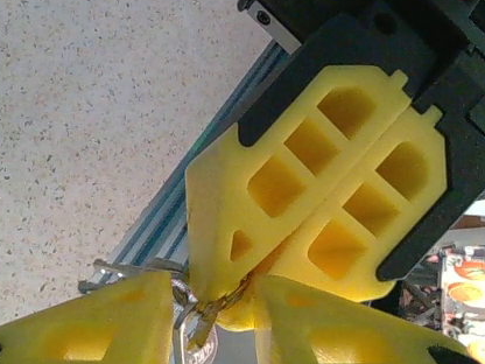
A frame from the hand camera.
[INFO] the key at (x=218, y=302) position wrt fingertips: right 0.1 centimetres, then down 0.5 centimetres, then forward 0.3 centimetres
